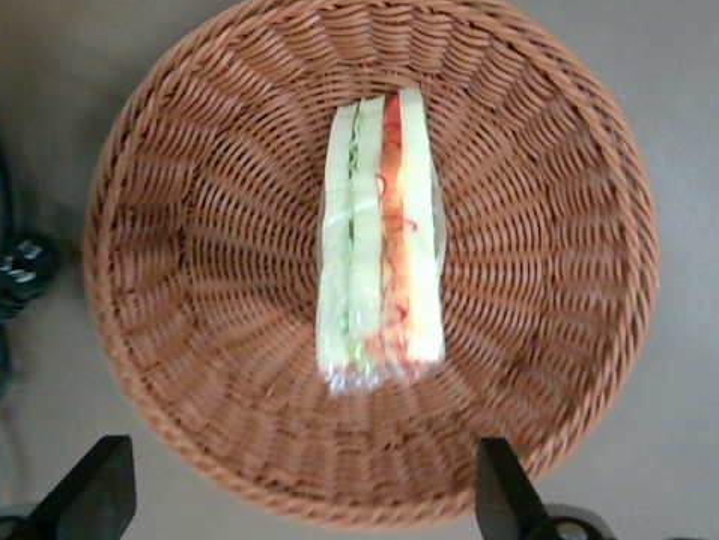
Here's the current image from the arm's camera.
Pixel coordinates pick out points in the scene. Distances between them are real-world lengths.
The spot at pixel (615, 253) is how far from the spot at pixel (576, 357)?

6.1 cm

Say the depth of the spot at pixel (239, 306).

35.0 cm

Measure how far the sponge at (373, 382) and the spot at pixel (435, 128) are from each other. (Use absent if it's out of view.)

absent

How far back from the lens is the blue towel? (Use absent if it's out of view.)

absent

